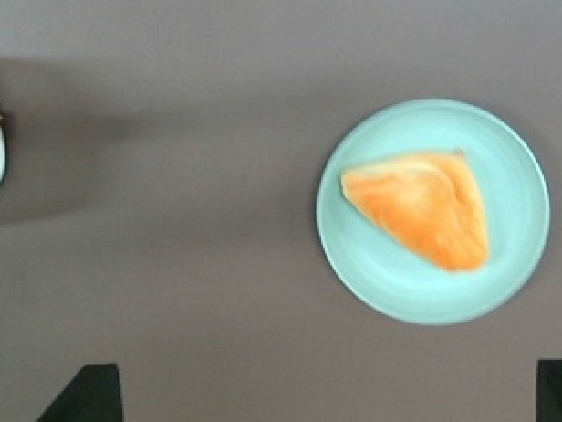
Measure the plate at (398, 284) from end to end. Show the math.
True size: about 20.1 cm
Opposite edges: (318, 211), (548, 211)
Size in the image = 548 - 318 = 230 px
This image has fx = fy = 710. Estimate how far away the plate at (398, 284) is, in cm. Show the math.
Distance from the camera = focal length * true size / size in the image = 710 * 20.1 / 230 = 62.0 cm
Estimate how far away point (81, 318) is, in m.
0.654
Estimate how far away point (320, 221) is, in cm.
61.1
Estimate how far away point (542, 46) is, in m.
0.606
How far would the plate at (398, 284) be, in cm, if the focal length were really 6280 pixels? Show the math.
Distance from the camera = focal length * true size / size in the image = 6280 * 20.1 / 230 = 548.8 cm
